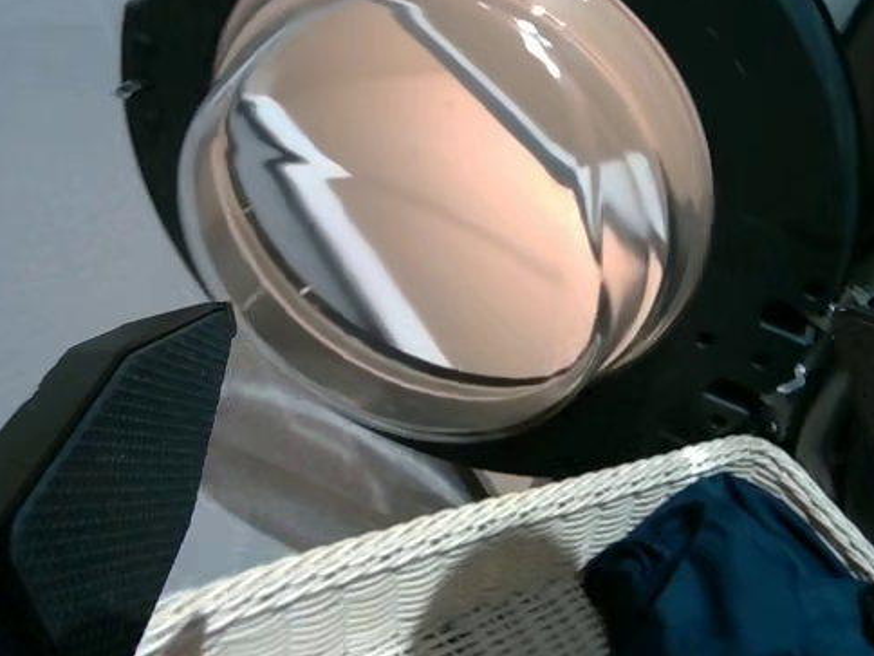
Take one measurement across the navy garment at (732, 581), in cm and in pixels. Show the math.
Actual size ≈ 13.6 cm
Endpoints: (585, 581), (856, 581)
Apparent size = 856 - 585 = 271 px
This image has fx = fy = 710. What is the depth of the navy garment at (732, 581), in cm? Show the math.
Distance from the camera = focal length · actual size / apparent size = 710 · 13.6 / 271 = 35.6 cm
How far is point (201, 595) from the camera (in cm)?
24.9
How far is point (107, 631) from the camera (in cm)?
7.4
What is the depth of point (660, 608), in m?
0.349
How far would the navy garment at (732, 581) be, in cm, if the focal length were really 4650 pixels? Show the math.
Distance from the camera = focal length · actual size / apparent size = 4650 · 13.6 / 271 = 233.4 cm
